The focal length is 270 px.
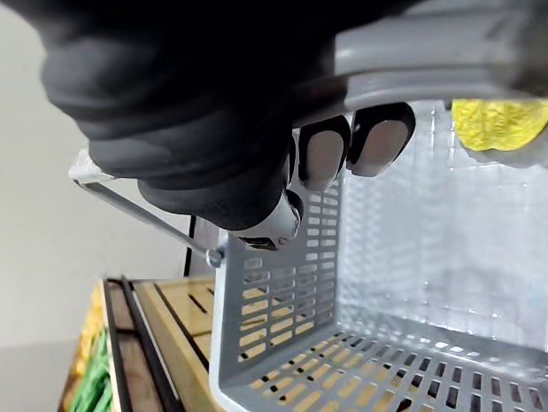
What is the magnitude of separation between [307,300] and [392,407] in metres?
0.130

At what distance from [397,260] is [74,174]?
1.034 ft

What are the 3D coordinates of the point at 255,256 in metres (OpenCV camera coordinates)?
(-0.019, 0.050, 0.261)

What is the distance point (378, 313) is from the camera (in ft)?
1.058

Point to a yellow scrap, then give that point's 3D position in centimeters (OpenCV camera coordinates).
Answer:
(498, 128), at (18.8, -6.4, 22.8)

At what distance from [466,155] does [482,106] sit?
0.067m

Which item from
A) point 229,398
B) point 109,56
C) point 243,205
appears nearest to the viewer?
point 109,56

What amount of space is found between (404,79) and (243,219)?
0.054m

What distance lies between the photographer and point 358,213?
13.92 inches

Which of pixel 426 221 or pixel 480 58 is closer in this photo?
pixel 480 58

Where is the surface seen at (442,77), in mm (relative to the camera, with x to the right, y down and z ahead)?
(36, -28, 60)

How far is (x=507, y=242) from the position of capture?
250 millimetres

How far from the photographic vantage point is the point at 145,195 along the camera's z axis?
0.075m

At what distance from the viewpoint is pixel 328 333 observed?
0.325 metres

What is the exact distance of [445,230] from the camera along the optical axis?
28.6cm

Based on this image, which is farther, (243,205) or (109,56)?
(243,205)

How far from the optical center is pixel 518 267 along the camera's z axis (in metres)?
0.243

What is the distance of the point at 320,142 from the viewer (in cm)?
9.1
